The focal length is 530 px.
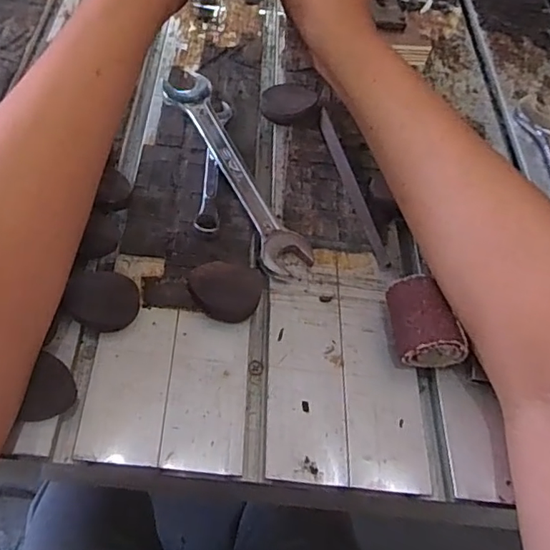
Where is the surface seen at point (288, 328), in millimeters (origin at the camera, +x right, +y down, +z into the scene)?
(7, 32, 324)

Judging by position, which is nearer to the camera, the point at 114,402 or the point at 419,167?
the point at 114,402

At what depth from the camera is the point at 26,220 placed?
0.24m

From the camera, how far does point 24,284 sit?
0.784ft

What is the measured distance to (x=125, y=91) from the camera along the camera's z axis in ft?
0.91

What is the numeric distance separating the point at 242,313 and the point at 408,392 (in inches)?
4.15

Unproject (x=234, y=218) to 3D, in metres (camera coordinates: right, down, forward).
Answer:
(-0.029, -0.039, 0.359)

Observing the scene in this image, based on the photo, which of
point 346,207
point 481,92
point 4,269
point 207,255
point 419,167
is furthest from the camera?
point 481,92

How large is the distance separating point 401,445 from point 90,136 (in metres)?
0.23

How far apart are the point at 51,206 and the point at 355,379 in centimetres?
19.3

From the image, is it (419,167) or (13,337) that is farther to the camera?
(419,167)

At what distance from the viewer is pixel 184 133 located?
39.5 cm

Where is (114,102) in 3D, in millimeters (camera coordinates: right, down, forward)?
(-86, -93, 273)

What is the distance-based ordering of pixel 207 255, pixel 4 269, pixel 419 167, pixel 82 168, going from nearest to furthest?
1. pixel 4 269
2. pixel 82 168
3. pixel 419 167
4. pixel 207 255

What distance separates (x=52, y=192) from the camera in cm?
24.6

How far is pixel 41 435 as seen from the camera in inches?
10.48

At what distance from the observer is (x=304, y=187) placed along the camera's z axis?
0.39 m

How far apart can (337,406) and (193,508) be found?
726 mm

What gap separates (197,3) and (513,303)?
0.40 m

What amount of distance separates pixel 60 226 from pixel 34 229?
0.02m

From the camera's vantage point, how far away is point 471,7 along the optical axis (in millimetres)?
556

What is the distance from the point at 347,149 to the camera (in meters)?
0.41
